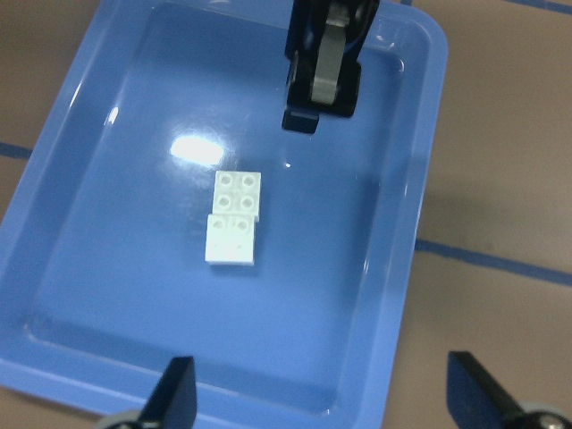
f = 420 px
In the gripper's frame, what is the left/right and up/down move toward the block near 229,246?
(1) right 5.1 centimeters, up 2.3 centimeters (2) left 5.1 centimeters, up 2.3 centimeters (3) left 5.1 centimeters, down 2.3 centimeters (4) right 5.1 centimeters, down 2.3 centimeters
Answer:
(2)
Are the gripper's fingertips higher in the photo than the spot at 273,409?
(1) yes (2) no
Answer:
(1)
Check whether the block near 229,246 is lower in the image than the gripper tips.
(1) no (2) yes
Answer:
(1)
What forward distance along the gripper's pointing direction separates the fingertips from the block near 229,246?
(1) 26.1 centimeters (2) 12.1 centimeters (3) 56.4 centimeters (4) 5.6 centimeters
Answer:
(2)
